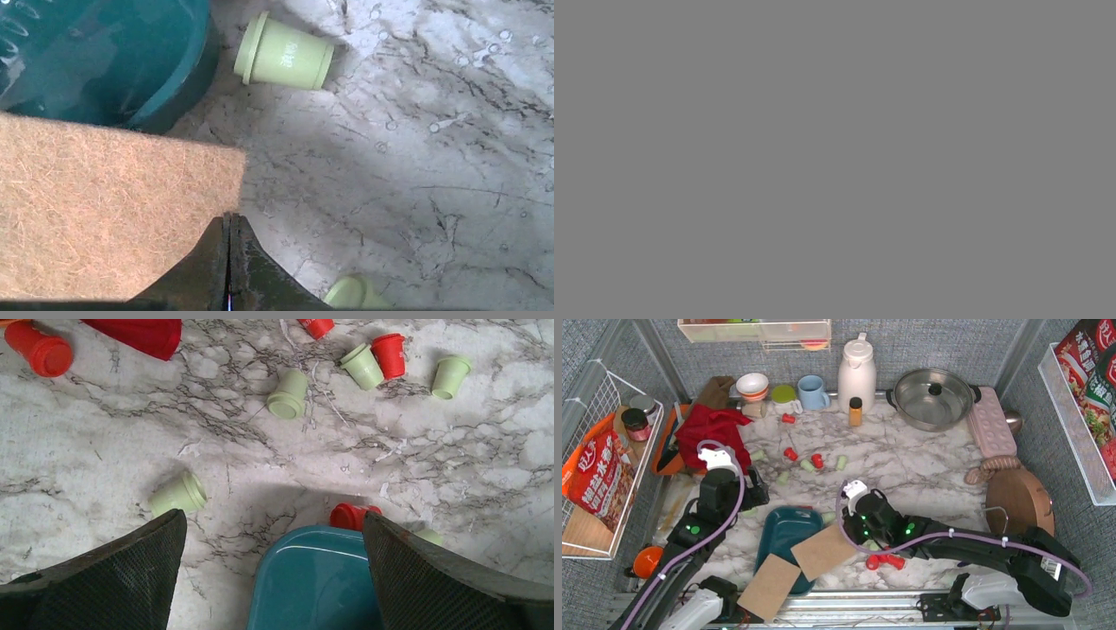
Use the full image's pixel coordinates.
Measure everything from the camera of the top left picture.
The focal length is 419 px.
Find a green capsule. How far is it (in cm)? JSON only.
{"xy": [285, 52], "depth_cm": 19.5}
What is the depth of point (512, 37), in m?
0.200
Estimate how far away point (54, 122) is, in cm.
14.4
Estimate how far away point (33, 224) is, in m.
0.149
